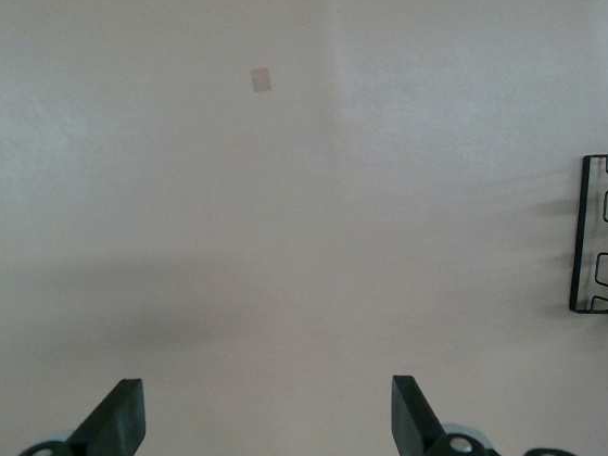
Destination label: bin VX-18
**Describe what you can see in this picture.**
A pale, mostly bare surface fills the view, with a small tan square patch near the top. A black wire rack is partly visible at the right edge. Two dark gripper fingers reach in from the bottom.

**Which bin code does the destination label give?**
VX-18

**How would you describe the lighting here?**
Soft and rather dim, with faint shadows

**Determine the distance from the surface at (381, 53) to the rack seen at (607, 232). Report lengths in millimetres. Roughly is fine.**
410

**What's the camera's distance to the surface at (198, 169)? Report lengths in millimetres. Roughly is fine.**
567

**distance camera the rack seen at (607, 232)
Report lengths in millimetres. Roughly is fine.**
603

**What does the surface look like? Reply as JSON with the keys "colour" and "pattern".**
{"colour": "pale beige-grey", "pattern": "mostly plain"}

